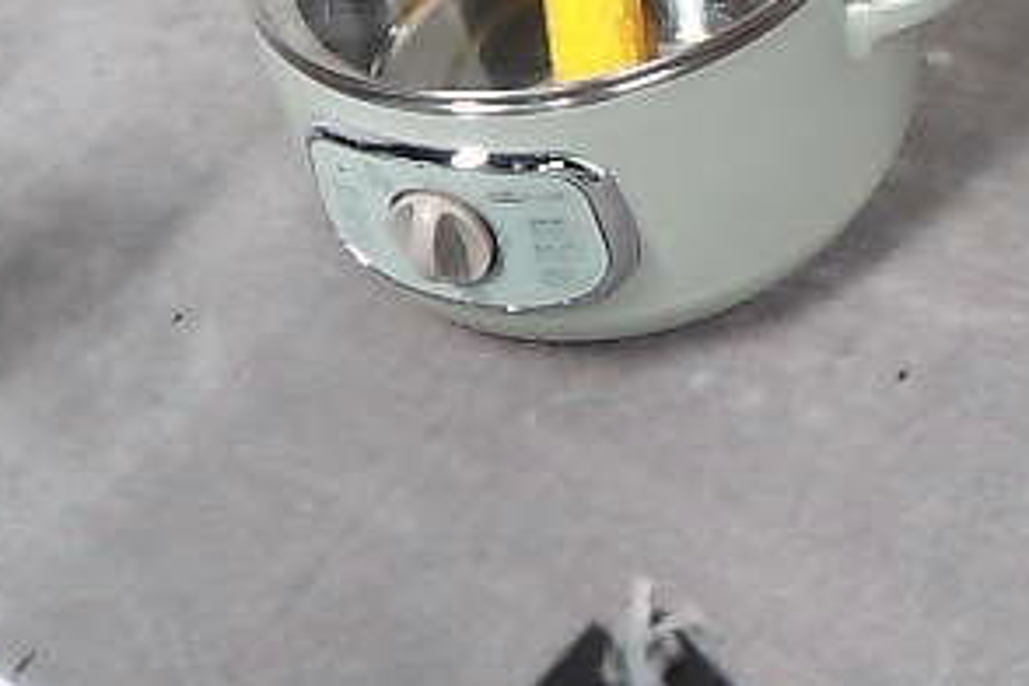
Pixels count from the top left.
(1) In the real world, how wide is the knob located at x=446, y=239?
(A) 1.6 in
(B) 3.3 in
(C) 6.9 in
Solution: (A) 1.6 in
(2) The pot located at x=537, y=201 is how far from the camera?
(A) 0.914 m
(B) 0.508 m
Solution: (B) 0.508 m
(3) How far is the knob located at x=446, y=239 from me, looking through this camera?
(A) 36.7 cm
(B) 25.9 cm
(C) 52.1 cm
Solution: (C) 52.1 cm
